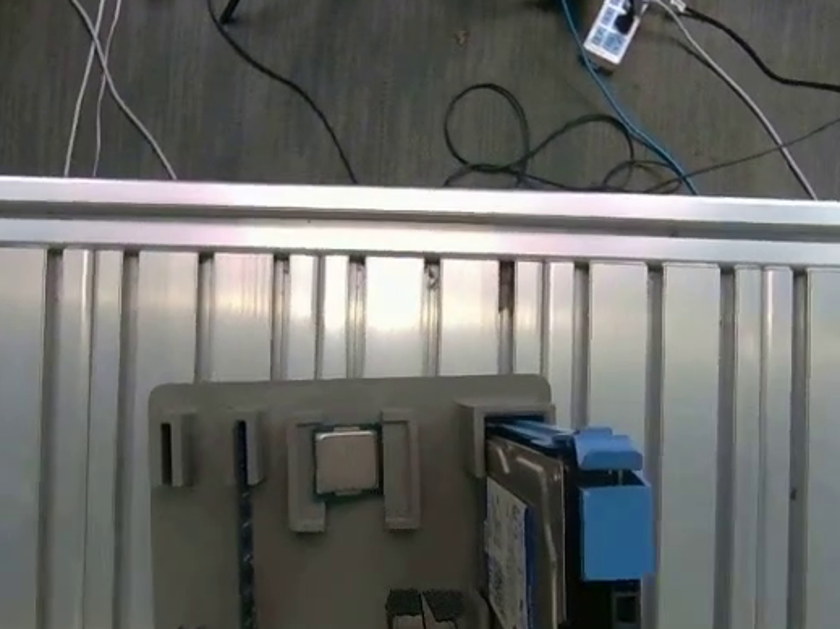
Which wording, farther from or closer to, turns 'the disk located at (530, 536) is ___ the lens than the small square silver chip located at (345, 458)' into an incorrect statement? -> farther from
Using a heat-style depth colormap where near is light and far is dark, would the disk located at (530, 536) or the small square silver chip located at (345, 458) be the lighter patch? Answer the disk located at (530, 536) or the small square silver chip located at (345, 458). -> the disk
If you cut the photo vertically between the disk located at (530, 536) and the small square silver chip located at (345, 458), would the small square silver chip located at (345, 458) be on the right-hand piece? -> no
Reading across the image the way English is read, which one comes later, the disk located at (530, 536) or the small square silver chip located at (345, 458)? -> the disk
